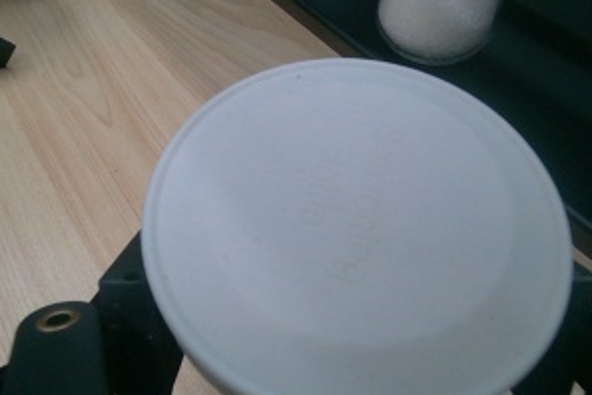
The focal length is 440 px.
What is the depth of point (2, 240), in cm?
19.9
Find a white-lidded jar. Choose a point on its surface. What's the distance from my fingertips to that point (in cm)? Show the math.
Where the fingertips would meet: at (318, 225), depth ≈ 11.2 cm
White-lidded jar: at (355, 240), depth ≈ 7.0 cm
Forward = object depth − fingertip depth = 7.0 − 11.2 = -4.2 cm
Right of the fingertips ≈ 0.3 cm
Down from the fingertips ≈ 0.0 cm
Total distance = √(forward² + right² + down²) = √((-4.2)² + 0.3² + 0.0²) = 4.2 cm
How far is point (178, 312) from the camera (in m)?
0.063
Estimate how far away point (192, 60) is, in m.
0.267
